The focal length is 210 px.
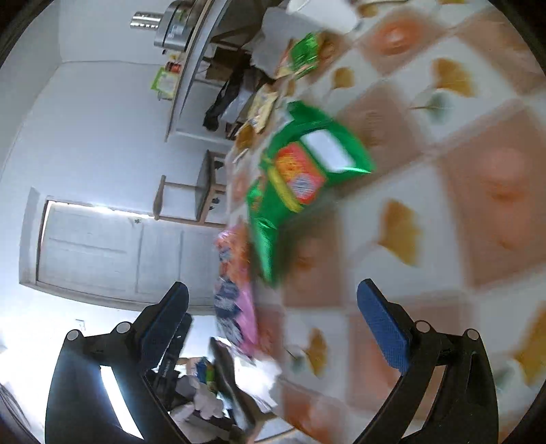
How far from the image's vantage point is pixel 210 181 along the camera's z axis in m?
1.171

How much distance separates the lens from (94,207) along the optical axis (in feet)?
4.608

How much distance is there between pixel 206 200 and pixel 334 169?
113.3 cm

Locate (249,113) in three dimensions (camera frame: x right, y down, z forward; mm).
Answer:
(-47, -254, 425)

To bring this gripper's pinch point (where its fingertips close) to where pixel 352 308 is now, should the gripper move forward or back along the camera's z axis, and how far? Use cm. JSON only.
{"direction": "forward", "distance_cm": 3.7}

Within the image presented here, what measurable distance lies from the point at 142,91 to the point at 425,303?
2.515 m

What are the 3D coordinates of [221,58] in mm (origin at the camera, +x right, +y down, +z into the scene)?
(-417, -1431, 1347)

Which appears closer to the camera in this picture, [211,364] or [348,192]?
[348,192]

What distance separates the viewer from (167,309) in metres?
0.079

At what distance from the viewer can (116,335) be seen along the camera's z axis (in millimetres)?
55

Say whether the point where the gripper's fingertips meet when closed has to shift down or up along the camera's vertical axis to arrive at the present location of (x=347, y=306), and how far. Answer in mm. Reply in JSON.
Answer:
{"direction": "down", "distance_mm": 36}

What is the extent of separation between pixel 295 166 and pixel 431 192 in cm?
12.0

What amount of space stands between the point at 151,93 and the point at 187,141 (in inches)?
31.81

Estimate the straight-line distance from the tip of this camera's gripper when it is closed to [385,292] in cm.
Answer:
9.1

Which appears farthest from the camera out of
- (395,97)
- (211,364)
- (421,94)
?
(211,364)

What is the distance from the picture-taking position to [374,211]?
16.3cm

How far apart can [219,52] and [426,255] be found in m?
2.094

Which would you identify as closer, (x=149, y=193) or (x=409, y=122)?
(x=409, y=122)

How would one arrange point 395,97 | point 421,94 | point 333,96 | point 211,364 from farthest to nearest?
point 211,364 → point 333,96 → point 395,97 → point 421,94

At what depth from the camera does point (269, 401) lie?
0.778 feet

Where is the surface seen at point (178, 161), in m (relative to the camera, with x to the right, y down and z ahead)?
(-0.775, -0.543, 1.604)

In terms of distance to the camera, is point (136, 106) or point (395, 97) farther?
point (136, 106)

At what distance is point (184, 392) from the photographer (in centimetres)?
22.0

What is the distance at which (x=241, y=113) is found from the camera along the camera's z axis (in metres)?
1.189

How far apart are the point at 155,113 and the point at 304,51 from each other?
78.61 inches

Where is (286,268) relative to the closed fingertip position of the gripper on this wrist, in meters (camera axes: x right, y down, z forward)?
(0.019, 0.017, 0.135)

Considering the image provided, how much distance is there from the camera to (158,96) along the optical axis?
1019 millimetres
